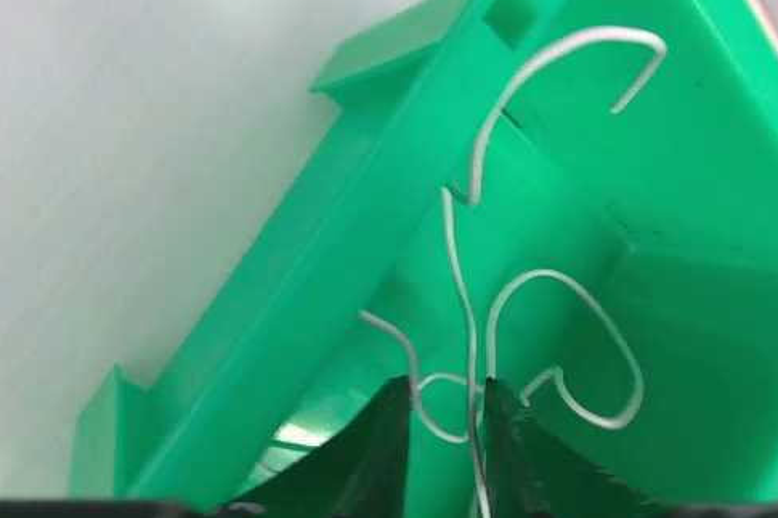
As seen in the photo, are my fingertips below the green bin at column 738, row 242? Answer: Yes.
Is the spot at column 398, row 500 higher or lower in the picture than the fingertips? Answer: In the picture, the spot at column 398, row 500 appears lower than the fingertips.
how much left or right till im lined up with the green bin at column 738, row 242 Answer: Roughly 7.7 cm right.
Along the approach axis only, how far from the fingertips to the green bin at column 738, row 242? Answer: 3.8 cm in the pointing direction.
